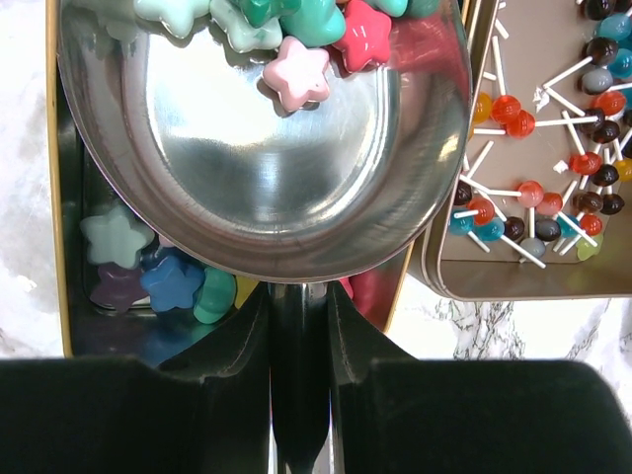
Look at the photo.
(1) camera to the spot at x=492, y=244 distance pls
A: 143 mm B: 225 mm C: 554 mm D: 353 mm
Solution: B
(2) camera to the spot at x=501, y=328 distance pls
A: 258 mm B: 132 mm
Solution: A
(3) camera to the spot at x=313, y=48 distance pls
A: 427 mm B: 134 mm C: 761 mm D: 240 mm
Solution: B
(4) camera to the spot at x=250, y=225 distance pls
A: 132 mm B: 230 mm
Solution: A
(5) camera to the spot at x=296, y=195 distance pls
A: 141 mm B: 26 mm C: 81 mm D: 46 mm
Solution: A
